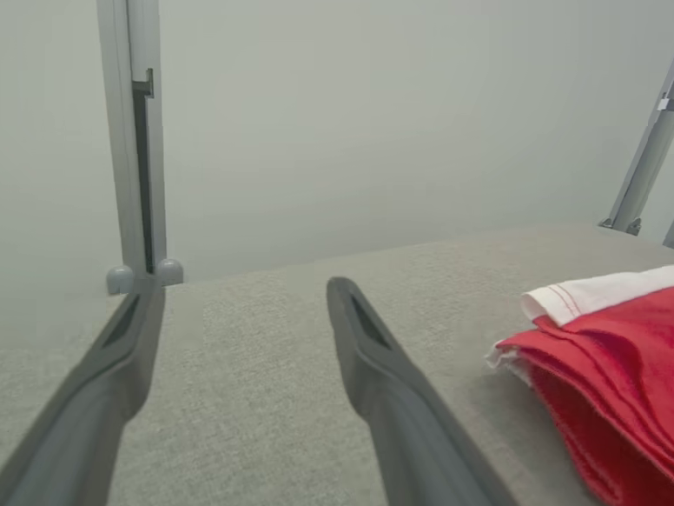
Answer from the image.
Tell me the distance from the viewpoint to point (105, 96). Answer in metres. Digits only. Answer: 0.463
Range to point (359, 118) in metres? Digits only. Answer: 0.662
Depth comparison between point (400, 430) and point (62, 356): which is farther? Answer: point (62, 356)
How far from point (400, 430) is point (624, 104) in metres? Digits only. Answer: 1.124
